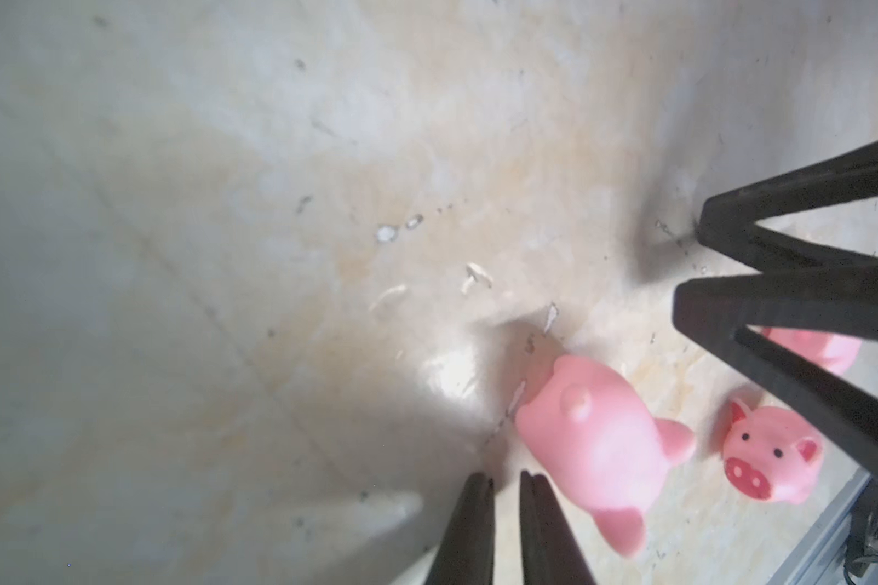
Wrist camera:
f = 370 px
Prompt: Side offset from my fingertips to the pink pig at pixel (591, 432)?
A. left by 2.1 cm
B. right by 2.1 cm
Response: B

Prompt: I'm the arm. In my wrist camera, how far is the pink pig at pixel (591, 432) above or below where I'm pointing?
A. down by 2.4 cm
B. up by 2.4 cm
Response: B

